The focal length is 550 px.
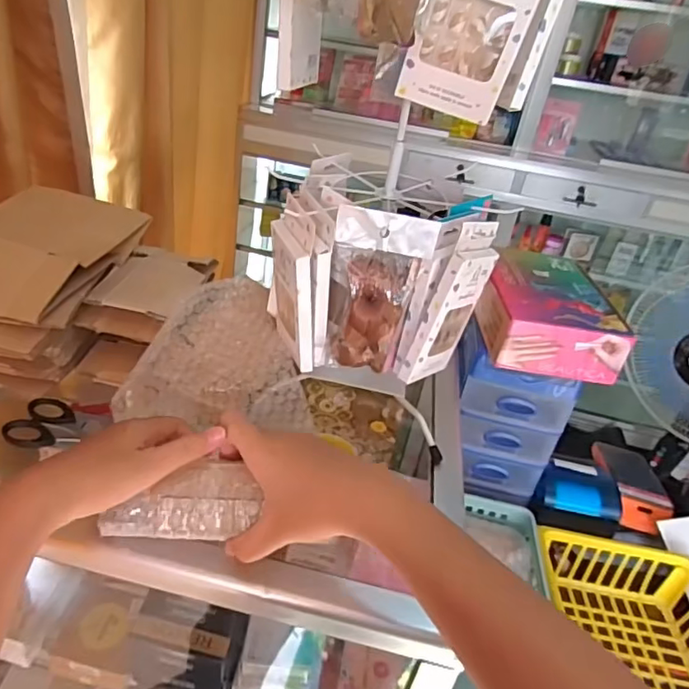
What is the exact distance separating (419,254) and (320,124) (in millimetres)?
1633

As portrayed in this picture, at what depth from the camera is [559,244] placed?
188.5cm

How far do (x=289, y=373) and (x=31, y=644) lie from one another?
1.264ft

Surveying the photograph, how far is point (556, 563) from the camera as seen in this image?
740 millimetres

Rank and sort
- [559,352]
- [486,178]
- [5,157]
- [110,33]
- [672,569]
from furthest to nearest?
[486,178], [110,33], [5,157], [672,569], [559,352]

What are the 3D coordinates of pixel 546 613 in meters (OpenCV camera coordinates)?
(0.112, 0.150, 0.329)

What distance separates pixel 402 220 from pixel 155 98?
1006 millimetres

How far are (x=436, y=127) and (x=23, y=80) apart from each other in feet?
4.347

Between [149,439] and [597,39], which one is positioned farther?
[597,39]

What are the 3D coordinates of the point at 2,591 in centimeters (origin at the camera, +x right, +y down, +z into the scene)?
(-19.2, 13.8, 30.7)

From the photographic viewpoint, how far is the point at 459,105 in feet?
1.251

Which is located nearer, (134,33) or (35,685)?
(35,685)

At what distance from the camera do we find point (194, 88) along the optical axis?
1.382 metres

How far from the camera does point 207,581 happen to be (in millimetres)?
429

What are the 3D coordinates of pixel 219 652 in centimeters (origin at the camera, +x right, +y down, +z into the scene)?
(-11.1, 27.0, 49.9)

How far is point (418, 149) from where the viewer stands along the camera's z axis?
1.764 m

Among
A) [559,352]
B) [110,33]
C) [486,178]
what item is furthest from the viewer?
[486,178]

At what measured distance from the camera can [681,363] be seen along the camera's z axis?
1.268 metres

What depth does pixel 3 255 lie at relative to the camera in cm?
51.3

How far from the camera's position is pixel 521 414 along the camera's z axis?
0.704 metres

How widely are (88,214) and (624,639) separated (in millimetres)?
781

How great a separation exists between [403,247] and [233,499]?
8.97 inches

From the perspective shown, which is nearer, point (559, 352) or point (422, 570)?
point (422, 570)
